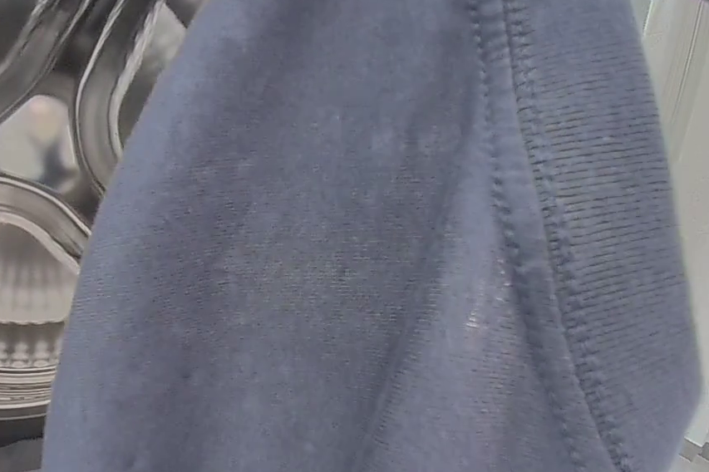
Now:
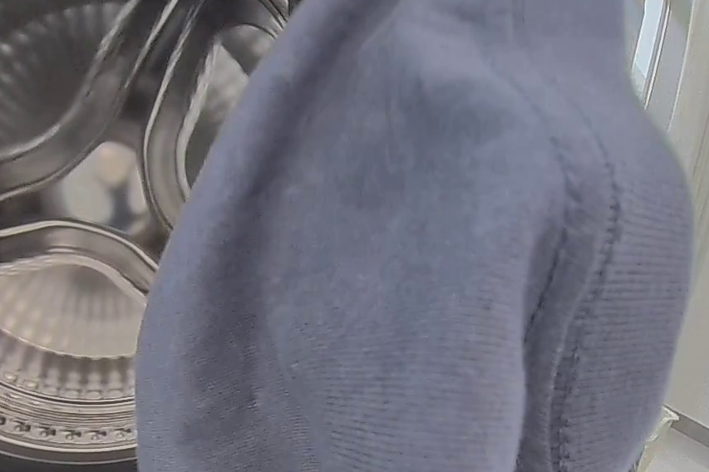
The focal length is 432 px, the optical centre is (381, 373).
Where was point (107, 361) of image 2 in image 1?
[34, 328]
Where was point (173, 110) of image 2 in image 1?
[108, 69]
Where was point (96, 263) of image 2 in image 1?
[25, 222]
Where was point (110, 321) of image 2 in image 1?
[38, 289]
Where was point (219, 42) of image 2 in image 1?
[162, 0]
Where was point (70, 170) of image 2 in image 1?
[1, 122]
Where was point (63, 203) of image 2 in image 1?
out of view
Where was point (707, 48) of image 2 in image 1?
[662, 48]
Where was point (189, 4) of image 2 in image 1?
out of view
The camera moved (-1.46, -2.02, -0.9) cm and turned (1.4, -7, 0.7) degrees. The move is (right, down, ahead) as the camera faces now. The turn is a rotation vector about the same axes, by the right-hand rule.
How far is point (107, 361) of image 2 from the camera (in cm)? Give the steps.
Same point in image 1: (34, 328)
Lens distortion: too large to triangulate
Estimated depth ≈ 42.9 cm
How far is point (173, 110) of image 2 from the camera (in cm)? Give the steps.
Same point in image 1: (108, 69)
Lens distortion: too large to triangulate
Estimated depth ≈ 34.7 cm
